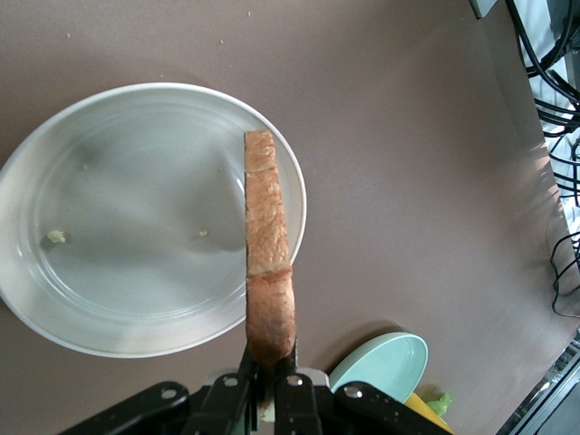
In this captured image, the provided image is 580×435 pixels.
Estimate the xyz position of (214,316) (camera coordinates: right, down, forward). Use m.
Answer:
(-0.066, 0.080, 0.294)

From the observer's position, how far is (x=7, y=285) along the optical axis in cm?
19.7

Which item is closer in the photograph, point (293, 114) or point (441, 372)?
point (293, 114)

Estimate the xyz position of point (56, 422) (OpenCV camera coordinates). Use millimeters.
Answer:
(-190, 162, 281)

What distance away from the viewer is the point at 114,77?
0.200m

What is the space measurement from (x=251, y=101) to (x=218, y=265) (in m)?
0.128

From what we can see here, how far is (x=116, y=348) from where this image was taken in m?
0.254

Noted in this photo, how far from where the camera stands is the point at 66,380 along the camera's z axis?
0.880 ft

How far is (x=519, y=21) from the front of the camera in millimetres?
339

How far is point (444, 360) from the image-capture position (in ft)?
2.065

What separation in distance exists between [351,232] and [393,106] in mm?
127

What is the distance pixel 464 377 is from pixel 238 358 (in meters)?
0.588

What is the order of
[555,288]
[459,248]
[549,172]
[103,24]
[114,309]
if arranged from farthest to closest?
1. [555,288]
2. [549,172]
3. [459,248]
4. [114,309]
5. [103,24]

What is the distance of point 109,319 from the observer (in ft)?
0.823

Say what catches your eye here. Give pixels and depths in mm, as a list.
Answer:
- beige plate (81, 318): 237 mm
- toast slice (267, 264): 138 mm
- mint-green plate (389, 357): 499 mm

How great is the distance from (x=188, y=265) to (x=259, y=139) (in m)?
0.129

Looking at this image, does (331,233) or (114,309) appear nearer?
(114,309)

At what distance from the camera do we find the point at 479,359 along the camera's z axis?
72.7 cm
